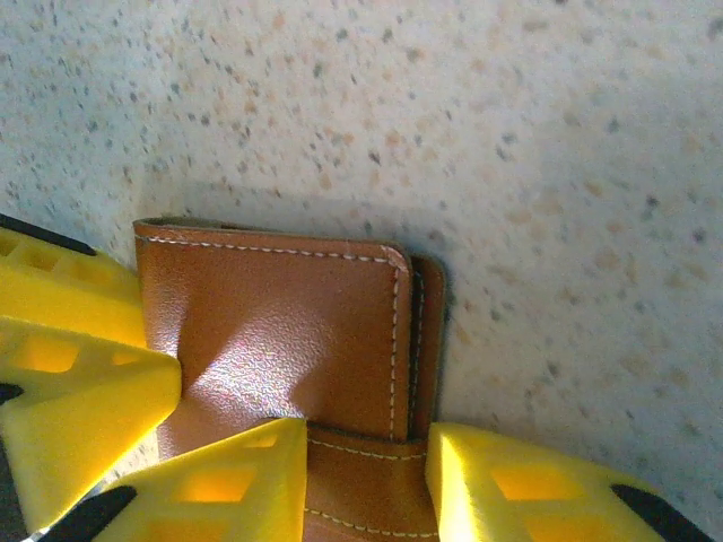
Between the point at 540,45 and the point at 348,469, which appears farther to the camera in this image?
the point at 348,469

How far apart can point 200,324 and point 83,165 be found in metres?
0.072

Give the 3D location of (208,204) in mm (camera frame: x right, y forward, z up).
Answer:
(-40, 113, 18)

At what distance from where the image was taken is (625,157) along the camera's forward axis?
2.72 inches

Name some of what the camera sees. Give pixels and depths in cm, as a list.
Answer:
- card holder (284, 328): 9.3 cm

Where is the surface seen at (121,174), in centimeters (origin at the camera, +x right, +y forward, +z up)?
(-7.0, 12.7, 2.9)

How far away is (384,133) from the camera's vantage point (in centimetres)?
8.7

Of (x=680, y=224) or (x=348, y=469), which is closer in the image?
(x=680, y=224)

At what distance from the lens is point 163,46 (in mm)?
109

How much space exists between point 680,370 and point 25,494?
12.1 centimetres

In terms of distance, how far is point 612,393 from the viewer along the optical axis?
7.7 centimetres

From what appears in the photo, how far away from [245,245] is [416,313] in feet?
0.125

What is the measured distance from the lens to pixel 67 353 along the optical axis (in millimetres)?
94

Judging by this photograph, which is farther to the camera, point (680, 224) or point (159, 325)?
point (159, 325)

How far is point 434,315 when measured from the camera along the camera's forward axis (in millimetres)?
84

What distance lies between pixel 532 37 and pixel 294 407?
0.084m

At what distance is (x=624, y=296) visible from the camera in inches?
2.89

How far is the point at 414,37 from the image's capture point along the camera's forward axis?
0.080m
